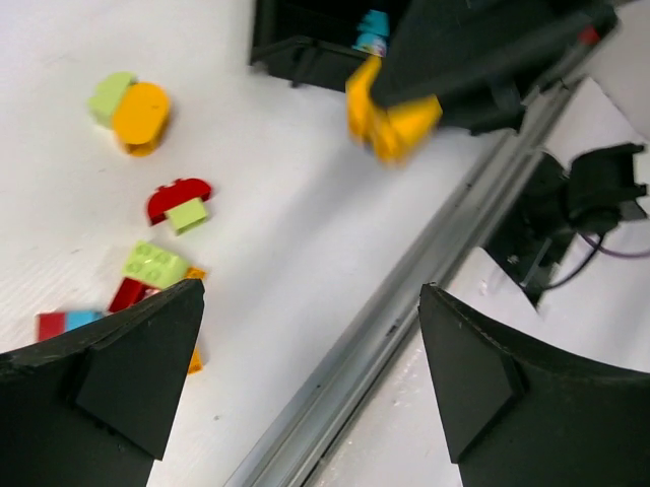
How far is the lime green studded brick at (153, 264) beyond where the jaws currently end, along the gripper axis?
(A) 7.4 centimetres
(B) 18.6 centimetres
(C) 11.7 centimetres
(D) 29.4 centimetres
(C)

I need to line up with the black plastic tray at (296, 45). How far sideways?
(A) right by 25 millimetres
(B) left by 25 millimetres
(B)

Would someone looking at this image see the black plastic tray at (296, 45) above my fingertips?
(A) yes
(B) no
(A)

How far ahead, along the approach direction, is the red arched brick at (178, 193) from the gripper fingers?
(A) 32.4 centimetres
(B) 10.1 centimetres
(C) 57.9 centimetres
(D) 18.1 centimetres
(D)

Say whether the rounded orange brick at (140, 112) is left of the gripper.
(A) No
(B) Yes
(B)

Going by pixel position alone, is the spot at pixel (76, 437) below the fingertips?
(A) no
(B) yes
(B)

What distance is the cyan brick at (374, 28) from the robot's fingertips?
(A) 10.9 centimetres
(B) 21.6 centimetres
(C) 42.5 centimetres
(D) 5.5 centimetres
(C)

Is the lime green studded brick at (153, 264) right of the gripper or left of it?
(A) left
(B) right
(A)

